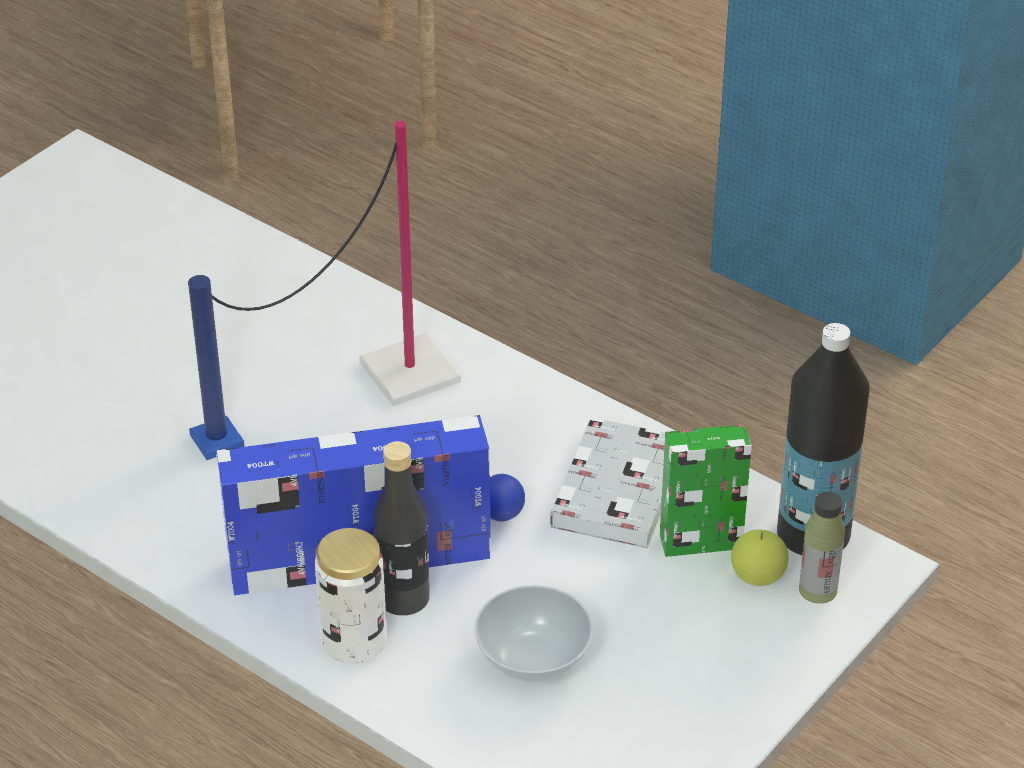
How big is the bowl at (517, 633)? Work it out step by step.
Physical span: about 13.1 cm
Edge pixels: (475, 633), (592, 633)
Span in pixels = 592 - 475 = 117 px
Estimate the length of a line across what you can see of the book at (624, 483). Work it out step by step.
Physical span: about 11.5 cm
Edge pixels: (568, 471), (661, 491)
Span in pixels = sqrt((661 - 568)^2 + (491 - 471)^2) = 95 px
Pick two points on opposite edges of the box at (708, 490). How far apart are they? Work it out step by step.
Physical span: about 10.0 cm
Edge pixels: (662, 488), (747, 492)
Span in pixels = sqrt((747 - 662)^2 + (492 - 488)^2) = 85 px
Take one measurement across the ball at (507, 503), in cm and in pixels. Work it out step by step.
Physical span: about 5.4 cm
Edge pixels: (507, 474), (507, 520)
Span in pixels = 520 - 474 = 46 px
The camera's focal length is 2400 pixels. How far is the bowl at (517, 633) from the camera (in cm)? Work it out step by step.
Distance = focal length * physical span / span in pixels = 2400 * 13.1 / 117 = 268.7 cm
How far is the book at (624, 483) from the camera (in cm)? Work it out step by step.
Distance = focal length * physical span / span in pixels = 2400 * 11.5 / 95 = 290.5 cm
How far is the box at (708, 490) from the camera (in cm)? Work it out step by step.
Distance = focal length * physical span / span in pixels = 2400 * 10.0 / 85 = 282.4 cm
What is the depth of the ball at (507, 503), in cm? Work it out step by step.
Distance = focal length * physical span / span in pixels = 2400 * 5.4 / 46 = 281.7 cm
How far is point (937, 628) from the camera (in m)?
3.618
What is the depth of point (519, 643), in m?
2.723
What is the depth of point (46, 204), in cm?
334.8
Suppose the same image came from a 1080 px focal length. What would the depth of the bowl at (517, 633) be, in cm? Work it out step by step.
Distance = focal length * physical span / span in pixels = 1080 * 13.1 / 117 = 120.9 cm
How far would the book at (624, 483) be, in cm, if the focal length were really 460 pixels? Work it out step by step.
Distance = focal length * physical span / span in pixels = 460 * 11.5 / 95 = 55.7 cm
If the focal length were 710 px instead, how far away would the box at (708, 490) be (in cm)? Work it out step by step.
Distance = focal length * physical span / span in pixels = 710 * 10.0 / 85 = 83.5 cm
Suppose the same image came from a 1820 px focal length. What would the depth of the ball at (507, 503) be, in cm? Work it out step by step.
Distance = focal length * physical span / span in pixels = 1820 * 5.4 / 46 = 213.7 cm
